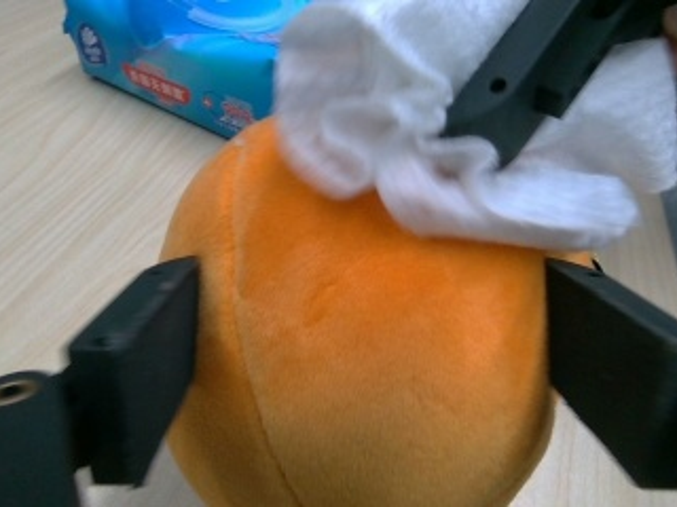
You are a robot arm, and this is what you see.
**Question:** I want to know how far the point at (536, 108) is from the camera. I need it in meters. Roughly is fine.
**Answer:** ~0.09 meters.

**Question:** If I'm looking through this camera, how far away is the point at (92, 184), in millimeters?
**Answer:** ~253 millimeters.

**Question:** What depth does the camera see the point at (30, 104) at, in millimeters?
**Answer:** ~307 millimeters.

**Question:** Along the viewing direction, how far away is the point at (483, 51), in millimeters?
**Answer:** ~82 millimeters.

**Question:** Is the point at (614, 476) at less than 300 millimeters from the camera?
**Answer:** Yes.

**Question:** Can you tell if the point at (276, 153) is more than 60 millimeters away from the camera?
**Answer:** Yes.

